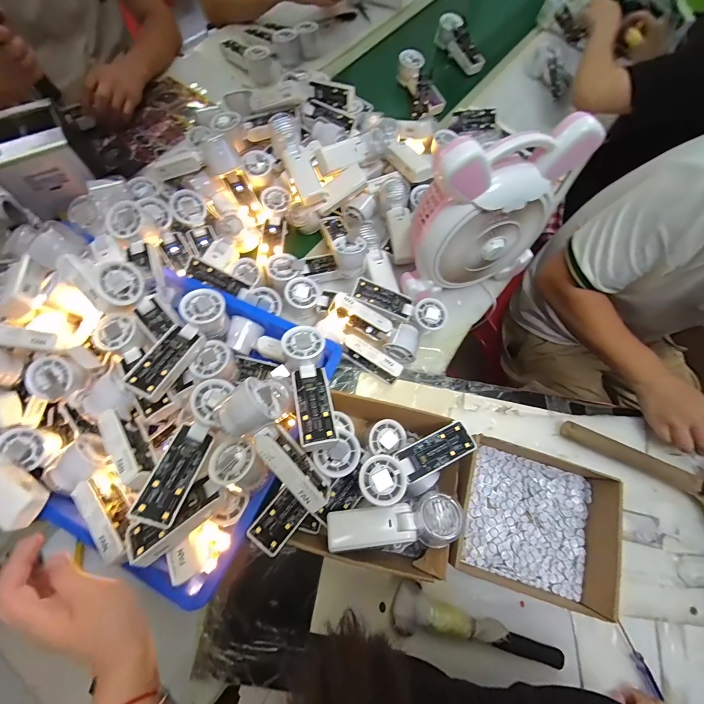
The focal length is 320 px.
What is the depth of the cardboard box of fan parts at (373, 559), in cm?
41.3
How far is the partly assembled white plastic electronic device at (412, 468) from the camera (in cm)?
41.0
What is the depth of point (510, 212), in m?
0.434
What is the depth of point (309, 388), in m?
0.386
